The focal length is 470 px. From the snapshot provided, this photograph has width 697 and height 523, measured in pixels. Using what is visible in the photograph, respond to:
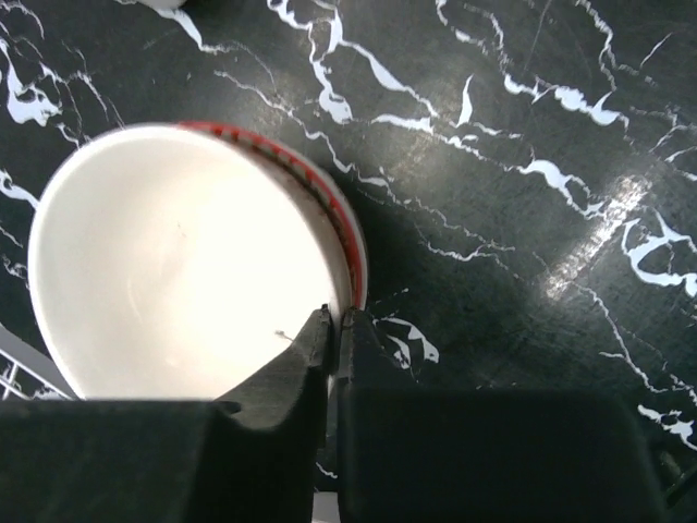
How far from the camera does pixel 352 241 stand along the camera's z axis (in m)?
0.169

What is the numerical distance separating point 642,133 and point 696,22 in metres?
0.048

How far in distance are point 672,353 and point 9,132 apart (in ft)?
1.282

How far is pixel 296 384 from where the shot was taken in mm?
87

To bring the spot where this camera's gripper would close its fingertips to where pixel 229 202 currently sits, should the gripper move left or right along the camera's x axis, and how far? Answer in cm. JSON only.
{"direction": "left", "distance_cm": 4.3}

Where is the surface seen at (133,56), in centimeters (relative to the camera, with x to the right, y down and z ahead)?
(-12.0, -11.4, 26.6)

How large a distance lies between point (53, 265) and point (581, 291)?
22.3 cm

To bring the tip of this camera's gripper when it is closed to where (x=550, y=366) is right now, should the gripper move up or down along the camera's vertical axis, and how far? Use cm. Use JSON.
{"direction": "down", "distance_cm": 3.3}

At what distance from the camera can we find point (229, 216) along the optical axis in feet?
0.623

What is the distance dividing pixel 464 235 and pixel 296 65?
0.121m

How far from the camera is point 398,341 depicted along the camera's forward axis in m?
0.250

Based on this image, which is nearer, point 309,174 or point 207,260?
point 309,174

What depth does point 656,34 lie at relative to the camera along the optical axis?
0.651 feet

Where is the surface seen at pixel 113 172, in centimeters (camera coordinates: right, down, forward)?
(-7.9, -3.0, 16.1)

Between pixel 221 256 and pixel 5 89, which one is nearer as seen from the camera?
pixel 221 256

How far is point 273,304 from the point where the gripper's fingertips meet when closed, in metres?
0.057

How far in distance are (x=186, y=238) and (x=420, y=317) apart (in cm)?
12.2

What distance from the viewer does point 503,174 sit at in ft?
0.734

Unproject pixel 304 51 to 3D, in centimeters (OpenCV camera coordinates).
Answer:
(-2.2, -10.6, 24.0)

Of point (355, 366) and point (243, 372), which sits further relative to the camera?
point (243, 372)

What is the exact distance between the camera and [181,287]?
0.655 feet

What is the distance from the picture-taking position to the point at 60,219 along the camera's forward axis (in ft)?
0.539

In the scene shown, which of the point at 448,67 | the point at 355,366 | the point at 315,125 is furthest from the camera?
the point at 315,125

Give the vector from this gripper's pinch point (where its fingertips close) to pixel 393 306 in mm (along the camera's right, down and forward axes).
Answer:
(27, 5, 99)

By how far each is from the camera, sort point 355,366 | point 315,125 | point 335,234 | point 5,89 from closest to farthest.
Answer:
point 355,366
point 335,234
point 315,125
point 5,89

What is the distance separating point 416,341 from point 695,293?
0.431ft

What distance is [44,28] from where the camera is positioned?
0.278 metres
